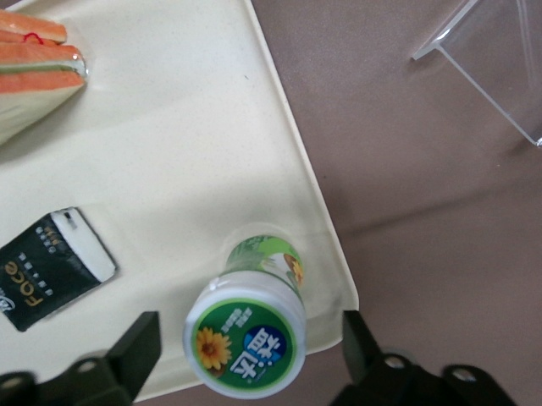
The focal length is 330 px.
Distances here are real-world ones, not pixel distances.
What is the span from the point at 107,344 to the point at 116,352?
16.4 centimetres

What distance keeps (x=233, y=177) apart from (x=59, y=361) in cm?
20.0

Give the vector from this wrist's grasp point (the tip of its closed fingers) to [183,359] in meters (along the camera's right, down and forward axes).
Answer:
(-0.058, 0.062, 0.084)

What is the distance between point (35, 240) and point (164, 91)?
122 mm

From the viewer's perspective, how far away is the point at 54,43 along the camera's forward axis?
0.636 ft

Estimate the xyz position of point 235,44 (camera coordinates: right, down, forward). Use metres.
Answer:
(-0.023, -0.095, 0.194)

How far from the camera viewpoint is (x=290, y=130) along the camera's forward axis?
0.201 meters

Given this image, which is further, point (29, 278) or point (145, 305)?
point (145, 305)

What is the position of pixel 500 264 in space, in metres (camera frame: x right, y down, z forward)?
(0.145, 0.039, 0.207)

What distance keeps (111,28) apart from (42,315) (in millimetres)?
187

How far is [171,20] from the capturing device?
0.194 metres

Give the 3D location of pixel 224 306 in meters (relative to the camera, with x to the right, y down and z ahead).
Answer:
(-0.021, 0.044, 0.137)

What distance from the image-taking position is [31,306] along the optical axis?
20.8 centimetres

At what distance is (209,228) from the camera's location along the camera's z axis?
0.218 meters

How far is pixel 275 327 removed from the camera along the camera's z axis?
0.451 ft

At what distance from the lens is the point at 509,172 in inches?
7.73

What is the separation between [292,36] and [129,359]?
0.603ft

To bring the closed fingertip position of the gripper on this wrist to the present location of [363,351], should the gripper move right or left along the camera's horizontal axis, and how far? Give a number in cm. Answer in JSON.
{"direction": "right", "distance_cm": 3.9}

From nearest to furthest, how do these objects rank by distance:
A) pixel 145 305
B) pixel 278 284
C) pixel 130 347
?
pixel 130 347
pixel 278 284
pixel 145 305

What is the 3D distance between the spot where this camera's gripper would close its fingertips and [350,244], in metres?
0.088

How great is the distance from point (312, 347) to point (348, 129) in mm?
146

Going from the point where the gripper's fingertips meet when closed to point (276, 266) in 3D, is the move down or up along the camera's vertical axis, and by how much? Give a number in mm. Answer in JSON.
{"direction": "up", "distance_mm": 22}

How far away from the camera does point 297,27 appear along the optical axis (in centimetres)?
19.2

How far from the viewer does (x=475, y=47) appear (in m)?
0.185

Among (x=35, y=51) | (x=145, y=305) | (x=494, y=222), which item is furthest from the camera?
(x=145, y=305)

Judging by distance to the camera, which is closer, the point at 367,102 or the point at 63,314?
the point at 367,102

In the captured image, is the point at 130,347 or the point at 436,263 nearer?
the point at 130,347
